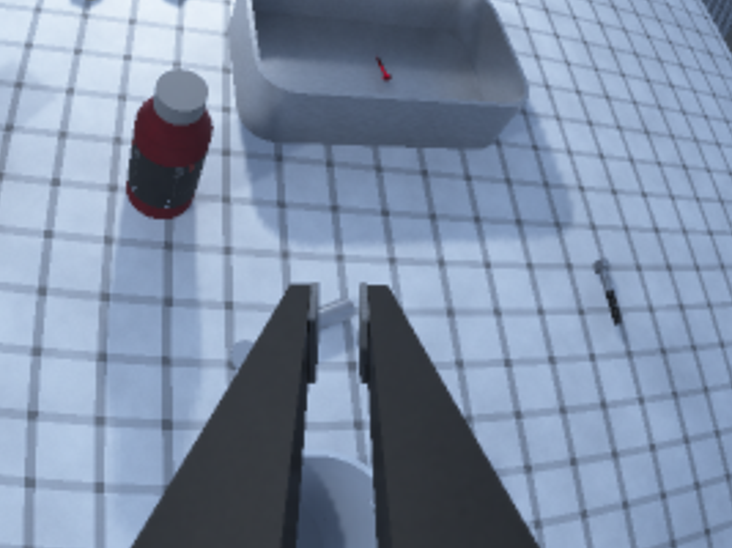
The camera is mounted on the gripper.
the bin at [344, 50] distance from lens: 567 mm
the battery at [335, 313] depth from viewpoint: 447 mm
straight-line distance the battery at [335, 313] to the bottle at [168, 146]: 150 mm
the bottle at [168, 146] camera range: 378 mm
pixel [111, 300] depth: 410 mm
